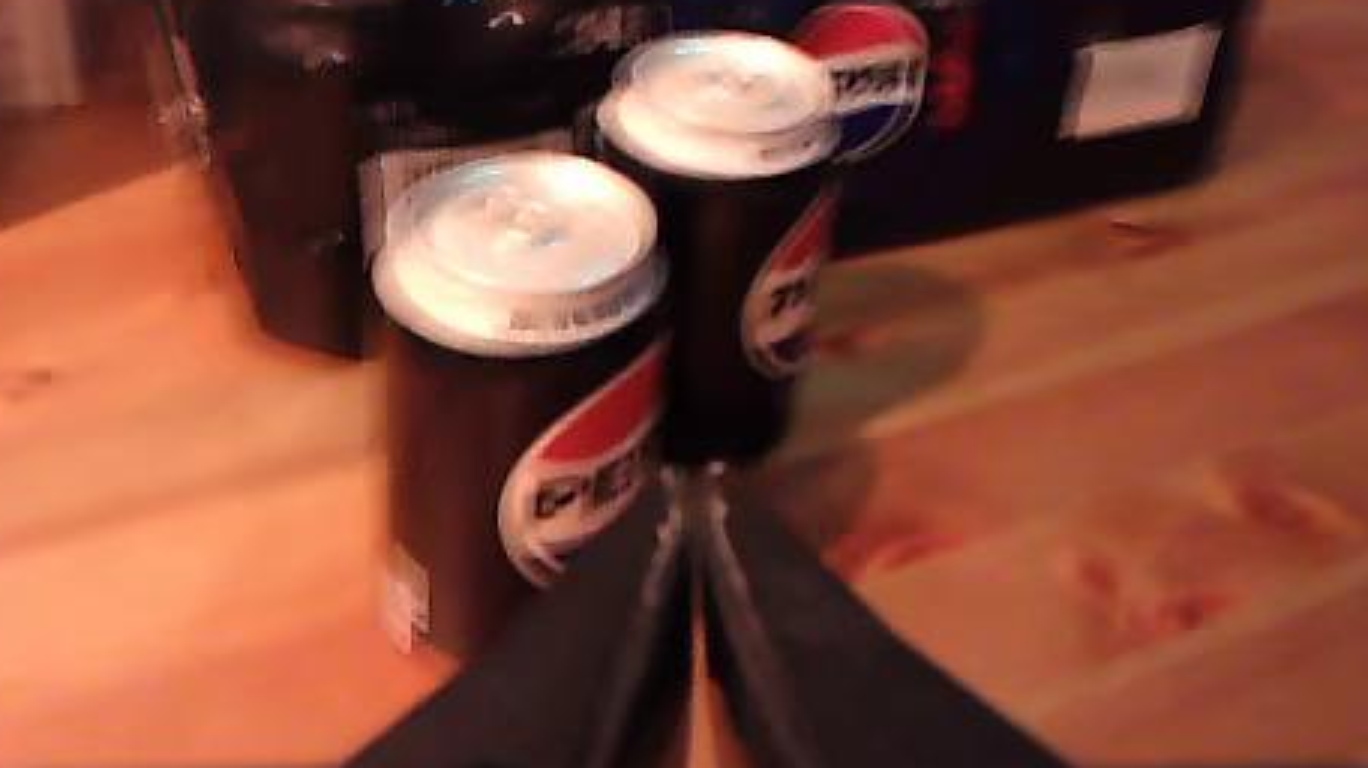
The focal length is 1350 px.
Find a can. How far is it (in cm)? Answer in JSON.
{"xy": [517, 271], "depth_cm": 27.5}
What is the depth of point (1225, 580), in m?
0.38
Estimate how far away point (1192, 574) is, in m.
0.38
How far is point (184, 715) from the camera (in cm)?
31.6
